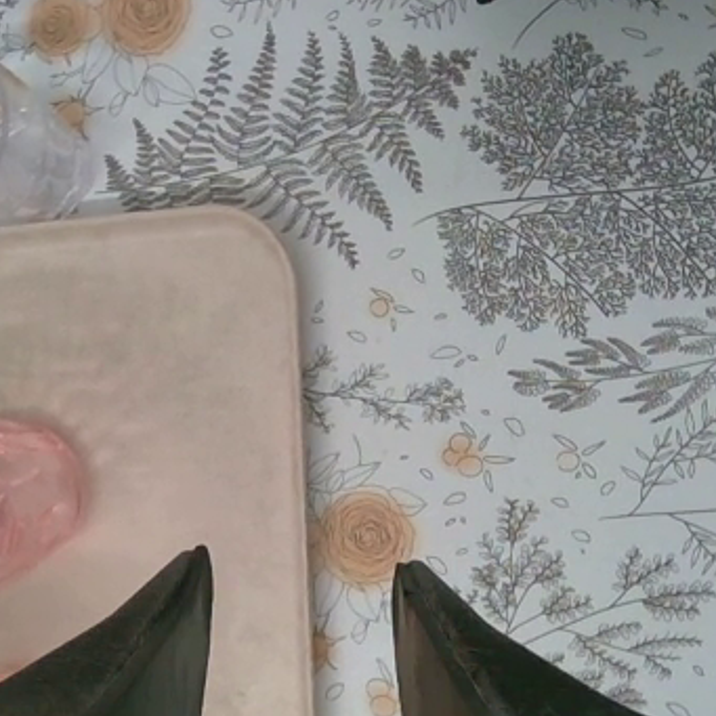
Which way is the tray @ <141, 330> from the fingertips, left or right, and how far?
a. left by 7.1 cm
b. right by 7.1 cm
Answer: a.
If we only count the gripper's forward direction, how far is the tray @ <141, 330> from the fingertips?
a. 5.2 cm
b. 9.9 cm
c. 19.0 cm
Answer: c.
